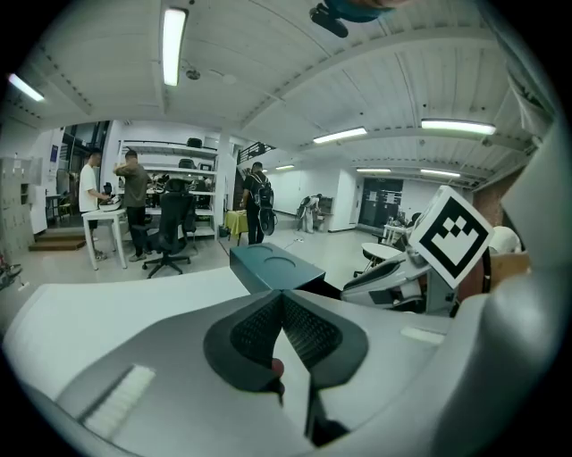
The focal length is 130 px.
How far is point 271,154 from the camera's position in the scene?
5.527 m

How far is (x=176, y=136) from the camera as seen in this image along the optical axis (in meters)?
4.940

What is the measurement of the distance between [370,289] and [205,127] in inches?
158.87

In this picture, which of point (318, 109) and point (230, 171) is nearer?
point (318, 109)

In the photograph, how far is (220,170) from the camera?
9.102 feet

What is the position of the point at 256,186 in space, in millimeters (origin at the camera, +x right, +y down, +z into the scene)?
(-394, -591, 2039)

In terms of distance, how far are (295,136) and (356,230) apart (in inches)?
183.41

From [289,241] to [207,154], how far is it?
106.73 inches

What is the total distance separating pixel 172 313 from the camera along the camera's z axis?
0.194 m

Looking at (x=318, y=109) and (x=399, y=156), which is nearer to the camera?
(x=318, y=109)

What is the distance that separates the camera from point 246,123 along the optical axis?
8.862ft

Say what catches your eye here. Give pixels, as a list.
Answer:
- white table (107,294)

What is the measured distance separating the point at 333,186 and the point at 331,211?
2.964ft

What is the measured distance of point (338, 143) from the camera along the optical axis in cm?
287.2

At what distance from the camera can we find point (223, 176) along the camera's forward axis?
9.474 ft

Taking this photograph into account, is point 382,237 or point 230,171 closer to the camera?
point 382,237

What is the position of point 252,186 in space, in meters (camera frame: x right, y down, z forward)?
(-0.455, -0.597, 2.056)

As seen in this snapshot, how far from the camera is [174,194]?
45.60 inches
